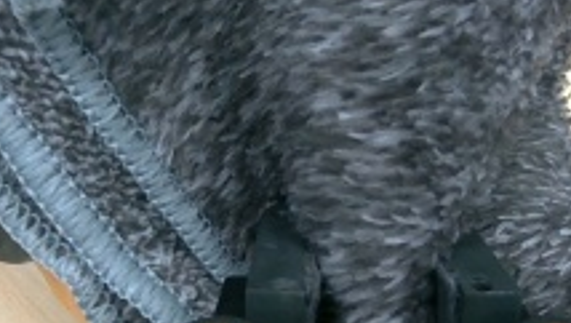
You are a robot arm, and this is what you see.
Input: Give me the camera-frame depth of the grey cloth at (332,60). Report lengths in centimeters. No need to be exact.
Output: 8 cm
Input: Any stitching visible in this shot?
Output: Yes, there's stitching visible.
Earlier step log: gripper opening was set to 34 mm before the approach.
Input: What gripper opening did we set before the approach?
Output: 34 mm
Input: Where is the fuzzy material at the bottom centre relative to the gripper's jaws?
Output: It sits between the two dark jaws.
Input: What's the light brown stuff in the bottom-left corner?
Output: A wood-looking surface
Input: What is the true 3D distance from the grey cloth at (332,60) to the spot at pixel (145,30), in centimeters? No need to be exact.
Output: 3 cm
